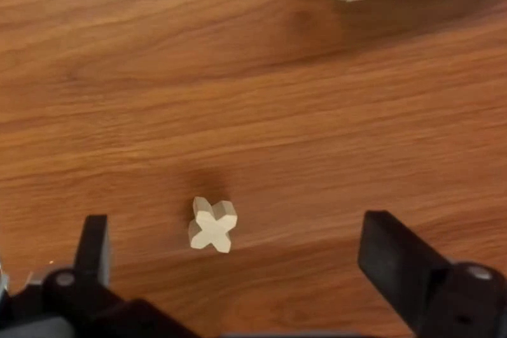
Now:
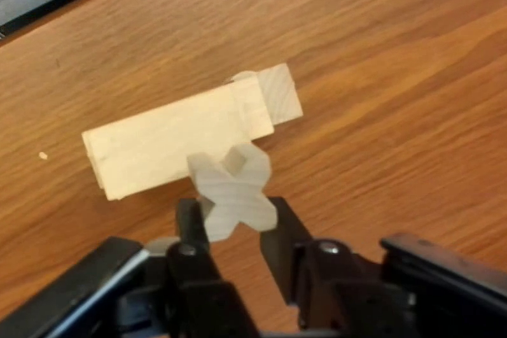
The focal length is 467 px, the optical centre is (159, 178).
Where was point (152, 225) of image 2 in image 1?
[338, 62]
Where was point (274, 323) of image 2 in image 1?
[419, 206]
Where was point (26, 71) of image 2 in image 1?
out of view
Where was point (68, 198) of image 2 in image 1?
[259, 3]
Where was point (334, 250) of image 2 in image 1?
on the gripper
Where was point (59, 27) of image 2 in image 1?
out of view
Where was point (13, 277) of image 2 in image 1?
[168, 76]
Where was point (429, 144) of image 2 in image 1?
out of view
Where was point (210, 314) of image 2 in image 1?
on the gripper
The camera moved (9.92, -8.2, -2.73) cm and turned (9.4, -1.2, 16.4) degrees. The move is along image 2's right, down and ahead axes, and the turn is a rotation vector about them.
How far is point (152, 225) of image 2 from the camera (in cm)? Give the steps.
Match in image 1: (338, 62)
Lens distortion: small
Without the rotation = (338, 62) rotated by (-9.4, 1.2, -16.4) degrees = (314, 94)
Shift in x = 314 − 152 = 162 px
Pixels from centre = 314 − 159 = 155 px
Depth = (focal length × move right − pixels from centre × move ahead) / shift = (467 × 9.92 − 155 × (-2.73)) / 162 = (4632.64 − (-423.15)) / 162 = 5055.79 / 162 = 31.2 cm
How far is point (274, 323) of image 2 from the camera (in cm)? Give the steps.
Match in image 1: (419, 206)
Lens distortion: small
Without the rotation = (419, 206) rotated by (-9.4, 1.2, -16.4) degrees = (443, 205)
Shift in x = 443 − 274 = 169 px
Pixels from centre = 443 − 159 = 284 px
Depth = (focal length × move right − pixels from centre × move ahead) / shift = (467 × 9.92 − 284 × (-2.73)) / 169 = (4632.64 − (-775.32)) / 169 = 5407.96 / 169 = 32.0 cm
